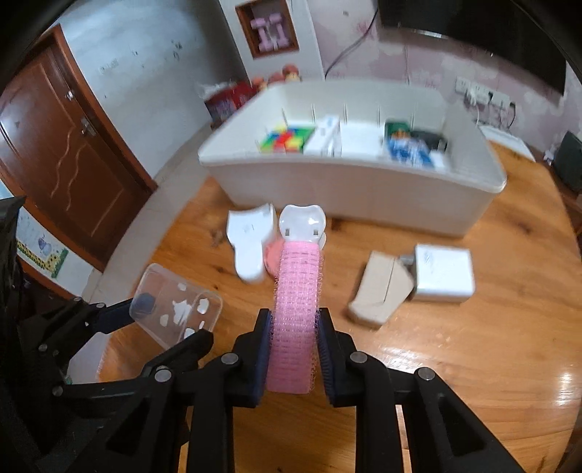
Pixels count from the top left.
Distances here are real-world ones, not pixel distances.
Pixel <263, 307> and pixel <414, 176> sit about 17.3 cm from each other.
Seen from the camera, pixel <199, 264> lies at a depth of 24.8 cm.
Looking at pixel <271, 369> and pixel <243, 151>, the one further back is pixel <243, 151>.
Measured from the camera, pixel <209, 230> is 27.3 cm away.
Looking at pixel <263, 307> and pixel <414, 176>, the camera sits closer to pixel <414, 176>.
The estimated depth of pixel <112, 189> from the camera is 138.8 cm.
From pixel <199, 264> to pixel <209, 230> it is 4.9 cm.
